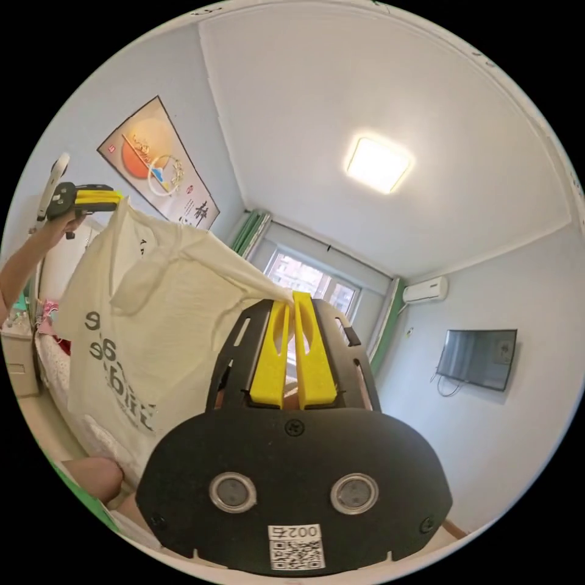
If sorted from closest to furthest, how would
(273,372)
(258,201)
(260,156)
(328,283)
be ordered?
(273,372), (260,156), (258,201), (328,283)

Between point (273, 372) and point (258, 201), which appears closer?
point (273, 372)

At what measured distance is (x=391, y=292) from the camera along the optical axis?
3085 millimetres

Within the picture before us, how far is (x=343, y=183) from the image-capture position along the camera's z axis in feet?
5.868

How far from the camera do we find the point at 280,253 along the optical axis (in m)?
3.404

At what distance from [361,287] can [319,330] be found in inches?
140.40

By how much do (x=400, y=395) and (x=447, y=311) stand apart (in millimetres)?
1483

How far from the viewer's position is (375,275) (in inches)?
126.38

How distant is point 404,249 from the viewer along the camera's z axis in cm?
233.8

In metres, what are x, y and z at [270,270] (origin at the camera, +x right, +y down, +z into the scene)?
(-0.492, -0.522, 3.399)

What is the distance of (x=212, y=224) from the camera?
2430 mm

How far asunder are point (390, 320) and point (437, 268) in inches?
51.51

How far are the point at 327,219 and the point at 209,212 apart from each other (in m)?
1.851

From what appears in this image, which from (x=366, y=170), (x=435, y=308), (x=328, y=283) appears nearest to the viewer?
(x=366, y=170)

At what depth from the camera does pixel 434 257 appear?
2091 millimetres

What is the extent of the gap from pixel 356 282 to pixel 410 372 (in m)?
1.939

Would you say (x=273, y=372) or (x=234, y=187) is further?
(x=234, y=187)

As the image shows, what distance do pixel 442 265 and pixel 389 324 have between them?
4.752 feet

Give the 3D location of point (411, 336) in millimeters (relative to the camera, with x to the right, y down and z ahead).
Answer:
(2046, 697, 2536)

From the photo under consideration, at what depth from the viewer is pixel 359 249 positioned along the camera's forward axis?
2.929 m

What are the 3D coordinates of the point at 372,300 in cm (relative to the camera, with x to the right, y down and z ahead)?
(159.2, 9.2, 328.0)

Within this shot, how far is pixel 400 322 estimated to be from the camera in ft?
9.706

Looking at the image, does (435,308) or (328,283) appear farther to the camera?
(328,283)
